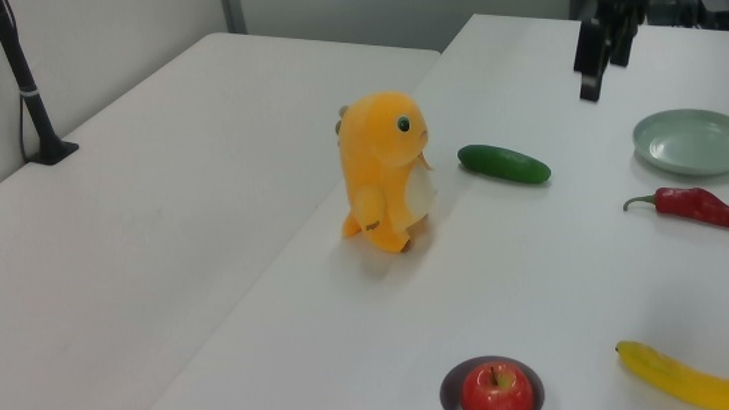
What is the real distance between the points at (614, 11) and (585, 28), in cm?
4.0
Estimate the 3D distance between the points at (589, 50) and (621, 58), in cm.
13.1
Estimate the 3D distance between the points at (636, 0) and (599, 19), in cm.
4.1
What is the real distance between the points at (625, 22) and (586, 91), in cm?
8.4
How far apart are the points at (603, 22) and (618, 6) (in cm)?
2.4
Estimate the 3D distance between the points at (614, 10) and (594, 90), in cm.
9.0
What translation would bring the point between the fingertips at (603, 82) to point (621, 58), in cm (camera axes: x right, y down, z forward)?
2.5, -3.2, 2.0
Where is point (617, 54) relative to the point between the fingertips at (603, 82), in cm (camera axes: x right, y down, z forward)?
2.0, -3.7, 1.9
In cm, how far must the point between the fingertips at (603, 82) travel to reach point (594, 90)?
5.6
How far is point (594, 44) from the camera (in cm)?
85.4
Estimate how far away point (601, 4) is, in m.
0.860
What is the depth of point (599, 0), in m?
0.859
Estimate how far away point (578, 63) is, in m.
0.874
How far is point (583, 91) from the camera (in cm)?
91.1
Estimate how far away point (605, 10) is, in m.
0.861
